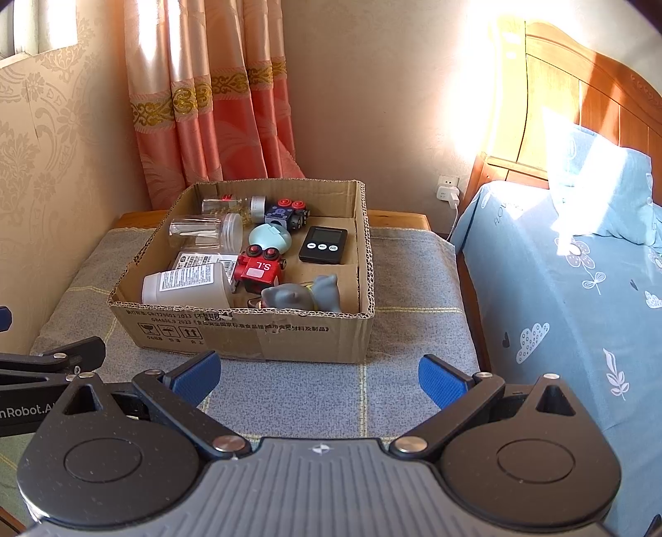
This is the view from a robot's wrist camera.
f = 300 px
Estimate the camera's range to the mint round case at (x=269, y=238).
38.0 cm
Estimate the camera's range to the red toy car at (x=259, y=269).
33.0 cm
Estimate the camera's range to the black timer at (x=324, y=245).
39.1 cm
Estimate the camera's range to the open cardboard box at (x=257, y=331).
26.0 cm
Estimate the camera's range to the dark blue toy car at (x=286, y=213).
41.4 cm
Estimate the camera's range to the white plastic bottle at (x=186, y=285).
27.0 cm
